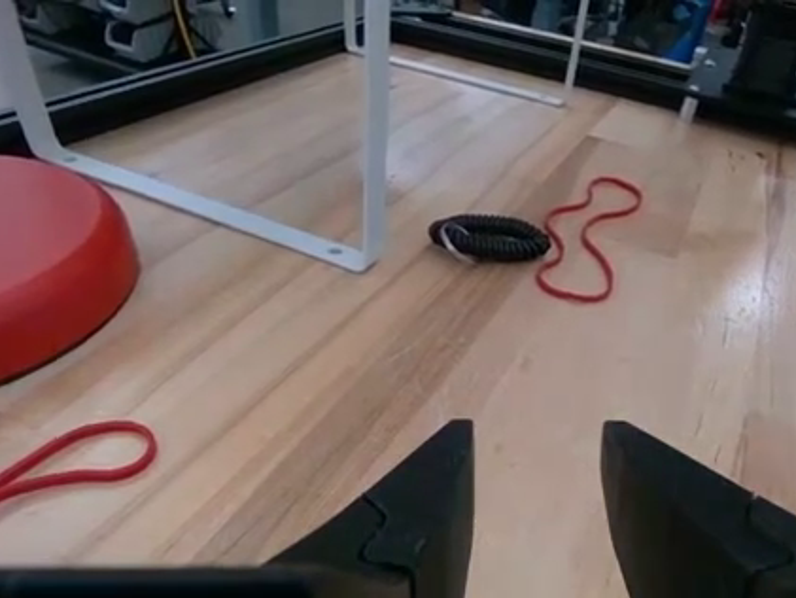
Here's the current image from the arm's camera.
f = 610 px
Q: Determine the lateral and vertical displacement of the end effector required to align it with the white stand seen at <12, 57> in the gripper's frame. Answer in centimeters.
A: 24.8 to the left / 8.7 up
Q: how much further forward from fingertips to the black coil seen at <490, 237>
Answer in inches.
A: 8.1
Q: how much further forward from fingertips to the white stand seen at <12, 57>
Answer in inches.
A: 9.3
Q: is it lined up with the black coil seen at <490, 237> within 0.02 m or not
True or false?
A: true
